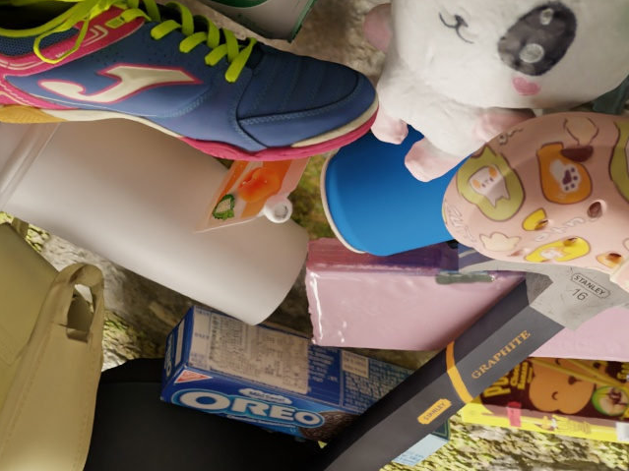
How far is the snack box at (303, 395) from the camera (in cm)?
69.7
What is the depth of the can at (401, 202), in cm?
55.0
